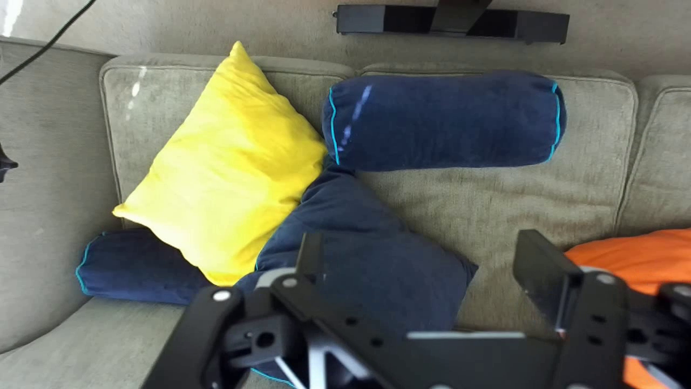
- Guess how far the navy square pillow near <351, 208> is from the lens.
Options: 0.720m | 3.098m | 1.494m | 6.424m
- 0.720m
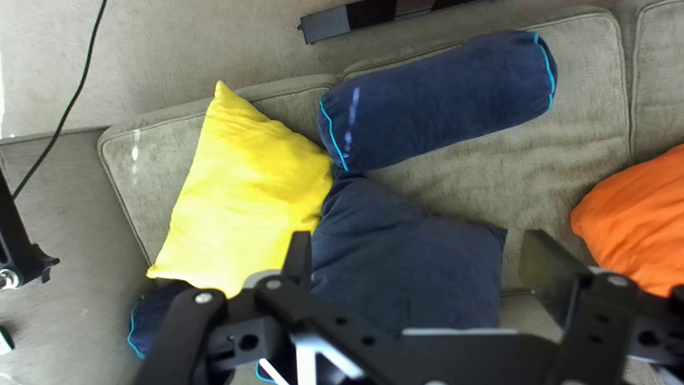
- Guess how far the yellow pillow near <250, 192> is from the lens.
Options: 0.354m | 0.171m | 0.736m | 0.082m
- 0.736m
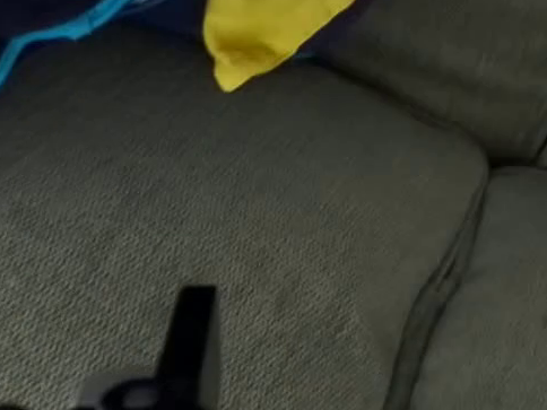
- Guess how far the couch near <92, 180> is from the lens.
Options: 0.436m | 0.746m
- 0.436m
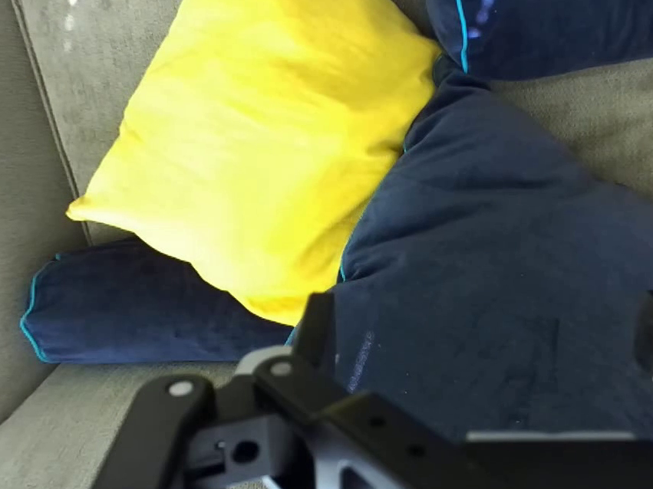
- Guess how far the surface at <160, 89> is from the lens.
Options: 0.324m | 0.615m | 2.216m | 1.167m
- 0.615m
